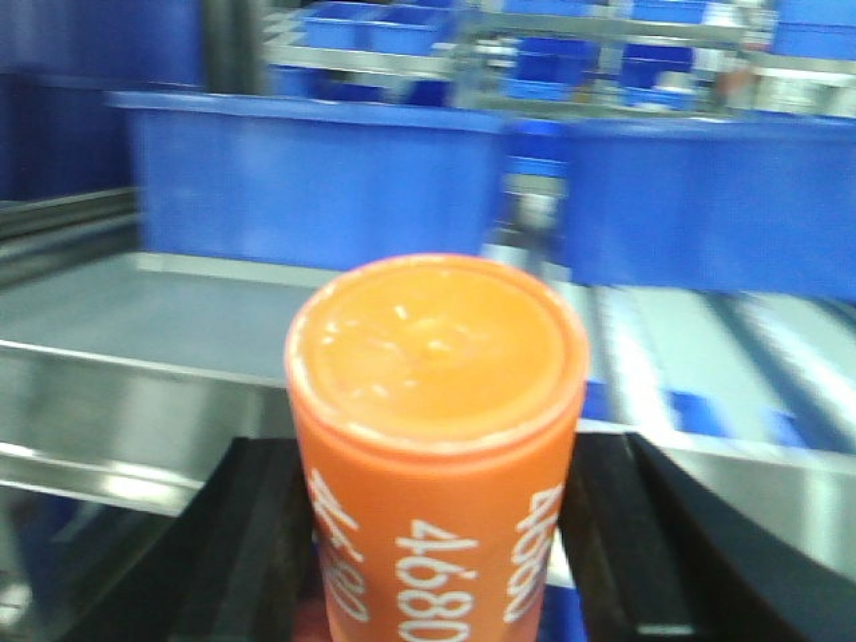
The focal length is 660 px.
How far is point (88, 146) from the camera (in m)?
0.683
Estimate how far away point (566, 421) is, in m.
0.086
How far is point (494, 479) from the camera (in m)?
0.082
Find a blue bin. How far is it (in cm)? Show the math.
Position in the image: (337, 186)
Edges: (136, 173), (501, 195)
Size in the image = sqrt((501 - 136)^2 + (195 - 173)^2) = 366 px
Actual size ≈ 33.6 cm
Distance = focal length * actual size / size in the image = 660 * 33.6 / 366 = 60.6 cm
